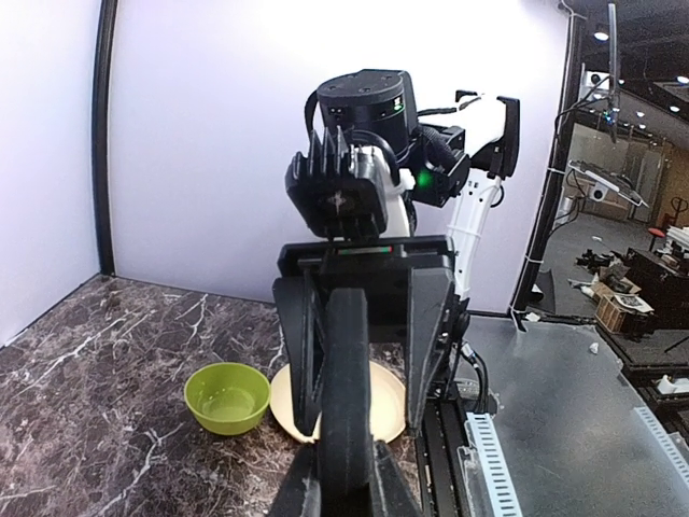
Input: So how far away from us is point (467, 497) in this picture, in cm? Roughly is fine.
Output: 36 centimeters.
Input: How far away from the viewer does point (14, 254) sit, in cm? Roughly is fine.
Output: 51 centimeters.
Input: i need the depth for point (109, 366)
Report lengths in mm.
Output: 495 millimeters.
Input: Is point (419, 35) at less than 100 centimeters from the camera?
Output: Yep.
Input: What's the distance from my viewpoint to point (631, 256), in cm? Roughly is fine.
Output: 285 centimeters.
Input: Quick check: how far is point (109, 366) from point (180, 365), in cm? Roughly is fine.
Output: 12 centimeters.
